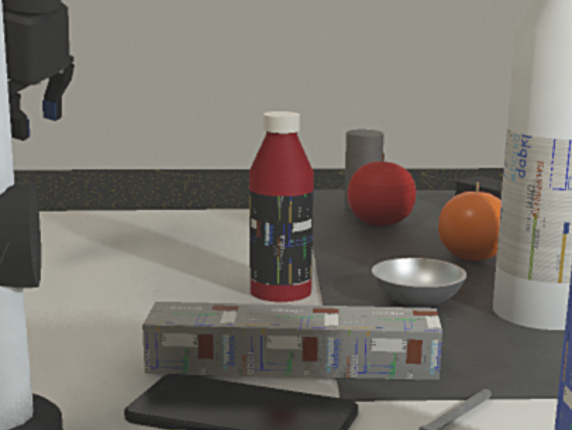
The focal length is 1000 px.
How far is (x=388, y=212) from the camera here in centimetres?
106.0

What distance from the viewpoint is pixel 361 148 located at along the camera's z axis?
1129 mm

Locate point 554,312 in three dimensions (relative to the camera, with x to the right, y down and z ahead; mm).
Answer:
(216, 78, 787)

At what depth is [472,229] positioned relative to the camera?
3.073 feet

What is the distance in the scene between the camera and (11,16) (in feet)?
2.722

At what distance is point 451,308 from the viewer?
839 millimetres

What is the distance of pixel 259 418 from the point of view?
62.4 centimetres

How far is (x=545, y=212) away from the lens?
0.769 m

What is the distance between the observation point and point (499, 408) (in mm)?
656

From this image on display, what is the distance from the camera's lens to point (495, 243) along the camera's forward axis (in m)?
0.943
